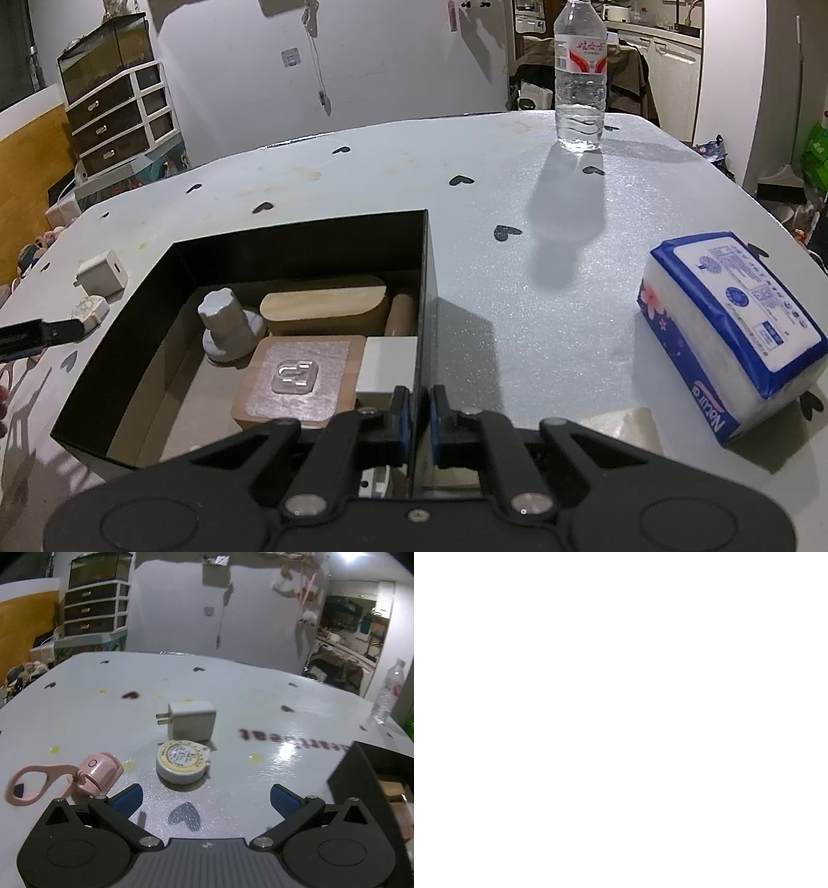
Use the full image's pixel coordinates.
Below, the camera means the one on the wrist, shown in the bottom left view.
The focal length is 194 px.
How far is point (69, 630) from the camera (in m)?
0.71
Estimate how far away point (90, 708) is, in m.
0.27
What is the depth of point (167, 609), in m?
0.89
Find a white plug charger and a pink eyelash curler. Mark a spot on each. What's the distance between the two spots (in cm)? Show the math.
White plug charger: at (190, 721), depth: about 21.5 cm
Pink eyelash curler: at (97, 770), depth: about 15.8 cm
Offset in the image plane: about 9.8 cm
Depth offset = 21.5 - 15.8 = 5.7 cm
Straight-line distance = sqrt(offset in the image plane^2 + depth offset^2) = sqrt(9.8^2 + 5.7^2) = 11.3 cm
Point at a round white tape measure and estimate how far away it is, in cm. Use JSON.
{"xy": [182, 762], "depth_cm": 18.8}
